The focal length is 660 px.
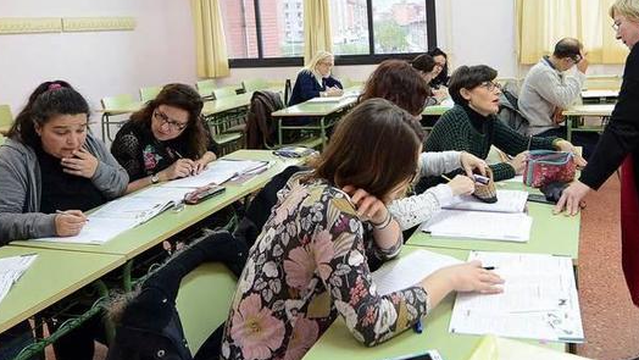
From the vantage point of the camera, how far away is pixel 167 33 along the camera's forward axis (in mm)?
8515

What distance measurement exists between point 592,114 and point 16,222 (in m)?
3.96

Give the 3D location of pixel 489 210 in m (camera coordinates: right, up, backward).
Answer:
(0.54, -0.10, -2.15)

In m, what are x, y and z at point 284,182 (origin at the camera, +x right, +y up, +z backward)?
(-0.11, -0.01, -2.09)

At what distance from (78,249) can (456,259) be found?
3.61 feet

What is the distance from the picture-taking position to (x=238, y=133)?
20.5 feet

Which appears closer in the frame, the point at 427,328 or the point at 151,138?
the point at 427,328

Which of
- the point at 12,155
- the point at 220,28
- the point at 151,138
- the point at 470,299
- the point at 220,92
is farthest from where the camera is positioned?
the point at 220,28

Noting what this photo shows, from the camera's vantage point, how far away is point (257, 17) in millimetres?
8168

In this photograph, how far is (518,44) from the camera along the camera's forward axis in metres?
6.88

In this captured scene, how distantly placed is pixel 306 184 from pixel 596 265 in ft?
8.70

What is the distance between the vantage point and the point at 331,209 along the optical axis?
1.29 metres

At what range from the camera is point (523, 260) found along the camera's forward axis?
5.53 feet

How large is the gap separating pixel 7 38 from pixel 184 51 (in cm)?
265

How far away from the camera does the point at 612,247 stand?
386cm

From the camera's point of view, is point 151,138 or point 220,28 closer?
point 151,138

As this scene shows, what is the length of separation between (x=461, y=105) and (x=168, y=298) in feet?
5.79

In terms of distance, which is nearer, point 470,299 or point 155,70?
point 470,299

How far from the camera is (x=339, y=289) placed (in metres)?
1.26

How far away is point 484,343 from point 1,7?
6237mm

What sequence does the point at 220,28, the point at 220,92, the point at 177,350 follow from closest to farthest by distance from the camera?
the point at 177,350
the point at 220,92
the point at 220,28

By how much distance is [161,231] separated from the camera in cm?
212

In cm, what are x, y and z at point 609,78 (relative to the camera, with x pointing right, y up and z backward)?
(277, 97, -649)
